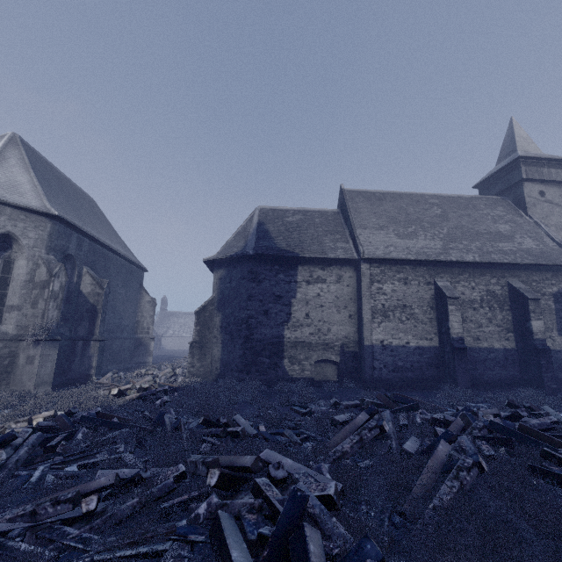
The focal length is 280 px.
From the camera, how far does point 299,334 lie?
1519 centimetres

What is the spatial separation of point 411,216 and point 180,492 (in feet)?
63.2

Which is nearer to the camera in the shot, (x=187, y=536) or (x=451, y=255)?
(x=187, y=536)

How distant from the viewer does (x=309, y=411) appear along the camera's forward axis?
30.4 feet

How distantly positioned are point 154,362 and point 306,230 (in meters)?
21.8

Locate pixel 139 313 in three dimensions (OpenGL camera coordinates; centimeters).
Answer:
(-1071, -249, -2122)

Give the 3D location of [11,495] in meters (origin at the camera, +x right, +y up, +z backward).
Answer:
(-3.84, -3.07, -4.01)

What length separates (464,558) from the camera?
2.78 m

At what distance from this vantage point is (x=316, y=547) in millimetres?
2527

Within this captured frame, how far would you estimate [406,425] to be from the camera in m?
7.18

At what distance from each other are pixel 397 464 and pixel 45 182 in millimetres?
18379

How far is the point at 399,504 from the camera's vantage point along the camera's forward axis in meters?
4.04

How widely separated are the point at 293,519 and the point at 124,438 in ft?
17.3

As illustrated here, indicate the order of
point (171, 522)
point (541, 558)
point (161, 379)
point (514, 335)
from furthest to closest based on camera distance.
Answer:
point (514, 335), point (161, 379), point (171, 522), point (541, 558)

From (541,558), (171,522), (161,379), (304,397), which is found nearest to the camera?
(541,558)

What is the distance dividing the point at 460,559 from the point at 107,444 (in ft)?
21.1

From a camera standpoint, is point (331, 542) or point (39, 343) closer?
point (331, 542)

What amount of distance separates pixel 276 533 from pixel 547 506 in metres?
3.34

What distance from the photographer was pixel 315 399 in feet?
36.7

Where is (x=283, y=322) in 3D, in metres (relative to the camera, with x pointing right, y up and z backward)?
(0.12, -2.26, -15.23)

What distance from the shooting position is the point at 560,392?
14.8 metres

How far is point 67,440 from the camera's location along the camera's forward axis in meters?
6.12
